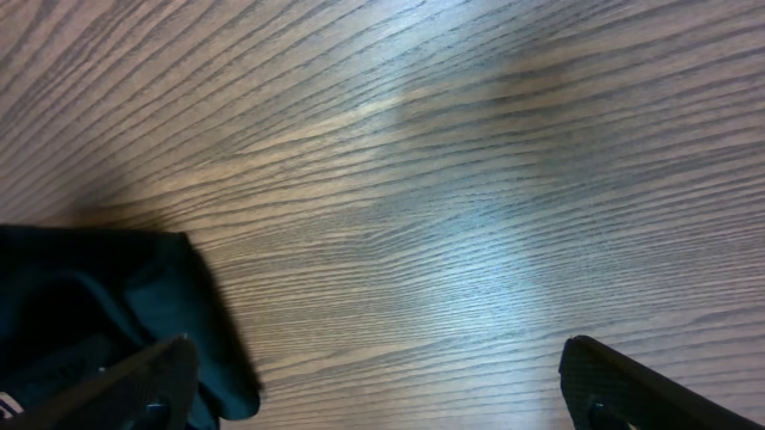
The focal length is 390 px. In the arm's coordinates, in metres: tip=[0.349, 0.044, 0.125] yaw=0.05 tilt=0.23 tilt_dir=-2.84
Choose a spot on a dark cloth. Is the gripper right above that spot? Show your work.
Dark cloth: pixel (108, 290)
Going straight down, the gripper lands at: (435, 166)
Offset right in the picture: about -0.200 m
Offset up in the picture: about -0.087 m
Picture right, in the arm's axes = (cos(yaw), sin(yaw)) = (cos(0.05), sin(0.05)) = (0.999, 0.050)
Picture up, in the arm's axes = (-sin(yaw), cos(yaw)) = (-0.050, 0.999)
Move = offset right * picture right + offset up * picture up = -0.200 * (0.999, 0.050) + (-0.087) * (-0.050, 0.999) = (-0.195, -0.097) m
Goal = tip + move = (0.349, 0.044) + (-0.195, -0.097) = (0.154, -0.053) m
Length of the move = sqrt((-0.195)^2 + (-0.097)^2) = 0.218 m
Lined up (within 0.02 m)? 0.218 >= 0.02, so no
